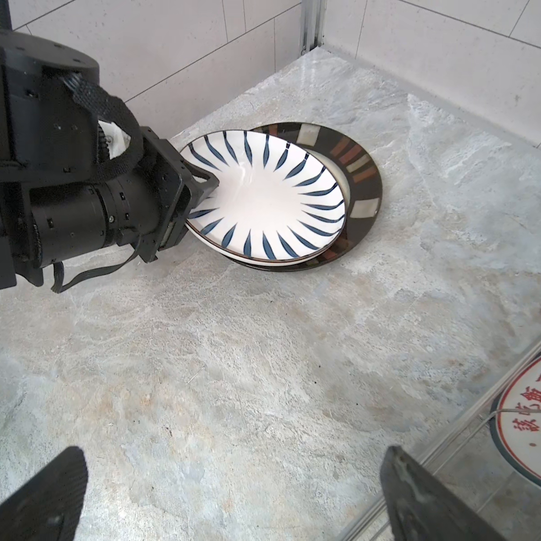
sideways + vertical offset from gripper axis to the blue-stroked white plate near (272, 215)
Report lengths in millimetres.
58 millimeters to the right and 4 millimeters up, then it's aligned.
Shift needed to aim at the dish rack near (528, 515), excluding any forward motion? Report lengths in millimetres.
The offset is 229 millimeters to the right and 153 millimeters down.
How far ahead along the tool axis is the blue-stroked white plate near (272, 215) from the TCP? Report lengths in millimetres.
Estimated 284 millimeters.
How much approach distance remains between the fingertips and the dish rack near (528, 515)? Report lengths in millimetres.
68 millimeters along the approach axis.
